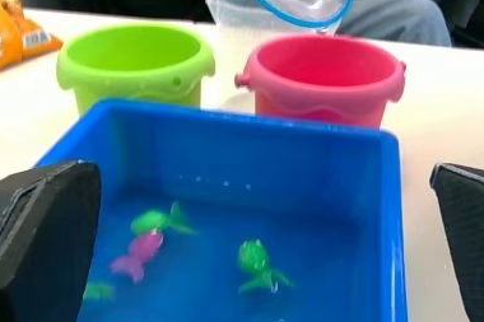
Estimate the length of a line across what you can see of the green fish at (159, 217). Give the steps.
Real size ≈ 3.3 cm
Opposite edges: (135, 218), (185, 217)
Size in pixels = sqrt((185 - 135)^2 + (218 - 217)^2) = 50 px
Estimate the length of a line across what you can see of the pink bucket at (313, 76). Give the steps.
Real size ≈ 11.2 cm
Opposite edges: (244, 69), (402, 87)
Size in pixels = sqrt((402 - 244)^2 + (87 - 69)^2) = 159 px
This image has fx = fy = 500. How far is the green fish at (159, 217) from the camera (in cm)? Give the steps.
Distance = focal length * real size / size in pixels = 500 * 3.3 / 50 = 33.0 cm
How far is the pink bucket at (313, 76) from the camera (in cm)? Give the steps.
Distance = focal length * real size / size in pixels = 500 * 11.2 / 159 = 35.2 cm
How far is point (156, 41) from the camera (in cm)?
42.0
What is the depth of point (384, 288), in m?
0.208
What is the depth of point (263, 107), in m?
0.368
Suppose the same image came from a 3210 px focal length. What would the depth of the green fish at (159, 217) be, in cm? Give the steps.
Distance = focal length * real size / size in pixels = 3210 * 3.3 / 50 = 211.9 cm
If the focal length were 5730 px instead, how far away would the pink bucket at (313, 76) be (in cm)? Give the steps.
Distance = focal length * real size / size in pixels = 5730 * 11.2 / 159 = 403.6 cm
